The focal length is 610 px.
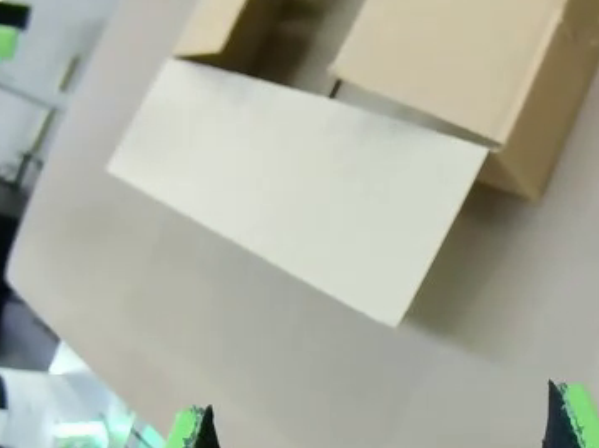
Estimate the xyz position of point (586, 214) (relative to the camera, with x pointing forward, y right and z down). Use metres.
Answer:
(0.406, 0.207, -0.009)

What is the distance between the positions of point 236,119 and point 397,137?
14.8 cm

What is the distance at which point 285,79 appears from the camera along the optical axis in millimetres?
612

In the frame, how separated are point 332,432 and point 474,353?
139mm

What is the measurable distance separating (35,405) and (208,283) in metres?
0.384

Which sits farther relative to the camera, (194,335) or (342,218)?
(194,335)

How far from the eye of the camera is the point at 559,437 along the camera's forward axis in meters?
0.120

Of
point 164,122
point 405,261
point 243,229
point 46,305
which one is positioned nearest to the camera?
point 405,261

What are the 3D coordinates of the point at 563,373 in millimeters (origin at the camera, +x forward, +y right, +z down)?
(386, 183, 103)

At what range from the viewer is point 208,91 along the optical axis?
0.512m

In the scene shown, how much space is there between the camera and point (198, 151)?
19.35 inches

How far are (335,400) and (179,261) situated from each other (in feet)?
0.801

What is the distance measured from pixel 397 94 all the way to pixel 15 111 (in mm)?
2723

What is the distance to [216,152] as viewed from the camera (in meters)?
0.479

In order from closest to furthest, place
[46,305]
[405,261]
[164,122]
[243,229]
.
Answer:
[405,261], [243,229], [164,122], [46,305]

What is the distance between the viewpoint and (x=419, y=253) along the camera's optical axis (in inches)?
13.88

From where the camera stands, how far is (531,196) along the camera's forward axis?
0.418m

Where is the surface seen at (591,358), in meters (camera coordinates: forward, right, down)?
(0.377, 0.200, 0.091)

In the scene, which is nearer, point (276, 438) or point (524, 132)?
point (524, 132)

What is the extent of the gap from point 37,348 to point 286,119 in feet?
6.704

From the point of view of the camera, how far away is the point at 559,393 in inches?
4.87

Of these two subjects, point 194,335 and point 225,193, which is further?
point 194,335

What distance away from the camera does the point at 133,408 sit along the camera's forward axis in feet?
2.074
